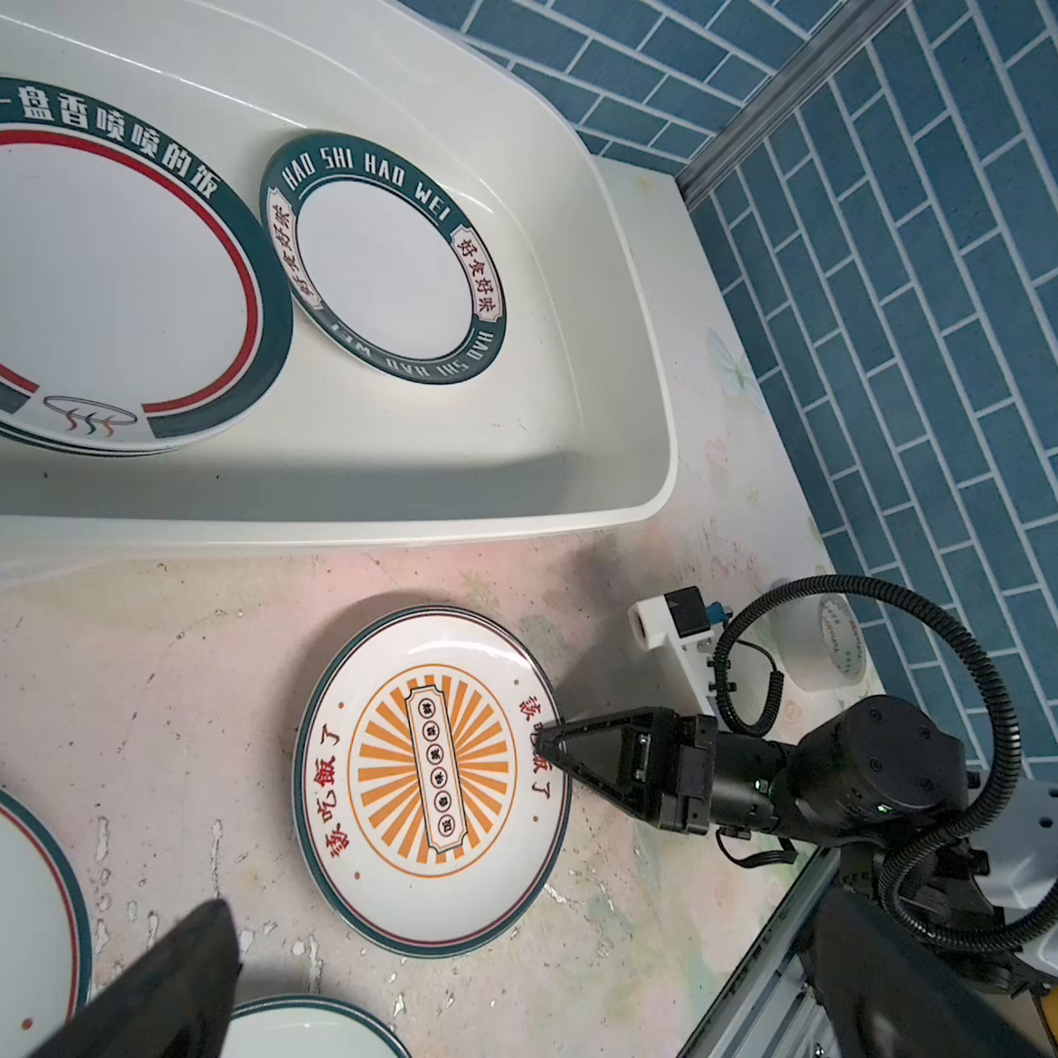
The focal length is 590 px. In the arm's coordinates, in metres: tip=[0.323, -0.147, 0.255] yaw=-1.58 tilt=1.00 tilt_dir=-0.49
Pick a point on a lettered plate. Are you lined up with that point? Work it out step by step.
Lettered plate: at (45, 255)
Where the gripper would land if it went straight down: (210, 866)
Offset right in the image ~ -0.120 m
Offset up in the image ~ 0.253 m
Image right, in the arm's axes = (cos(yaw), sin(yaw)) = (cos(-1.58), sin(-1.58)) = (-0.009, -1.000)
Image up, in the arm's axes = (-sin(yaw), cos(yaw)) = (1.000, -0.009)
Move = offset right * image right + offset up * image up = -0.120 * (-0.009, -1.000) + 0.253 * (1.000, -0.009) = (0.254, 0.118) m
New position = tip + move = (0.323, -0.147) + (0.254, 0.118) = (0.577, -0.029) m
Distance to move = sqrt(0.254**2 + 0.118**2) = 0.280 m
Lined up (within 0.02 m)? 0.280 >= 0.02, so no
